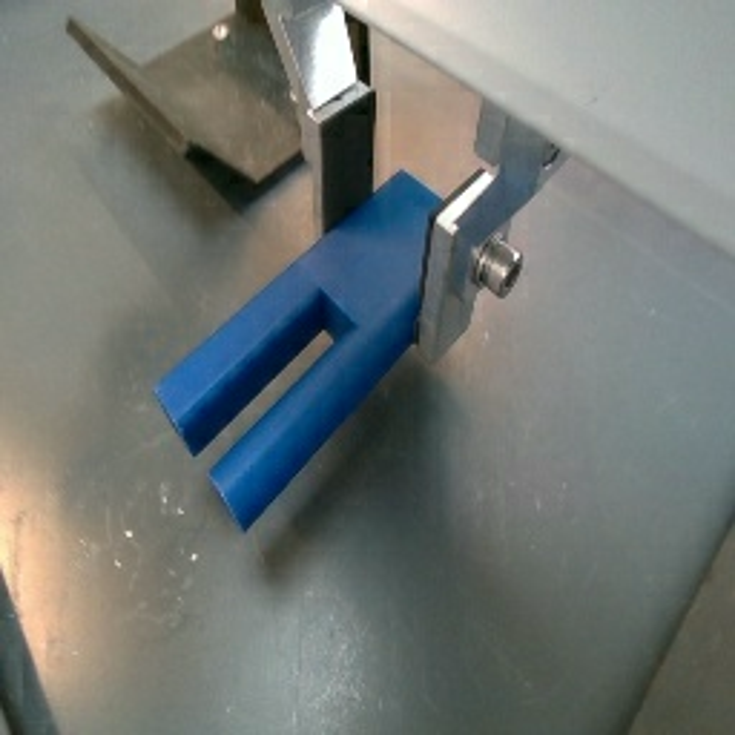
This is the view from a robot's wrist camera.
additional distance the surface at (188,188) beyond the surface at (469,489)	7.6 cm
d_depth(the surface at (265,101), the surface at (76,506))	9.0 cm
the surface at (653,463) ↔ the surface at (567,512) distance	3.4 cm
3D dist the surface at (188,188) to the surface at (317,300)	12.9 cm
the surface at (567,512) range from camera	14.5 cm
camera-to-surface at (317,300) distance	13.4 cm
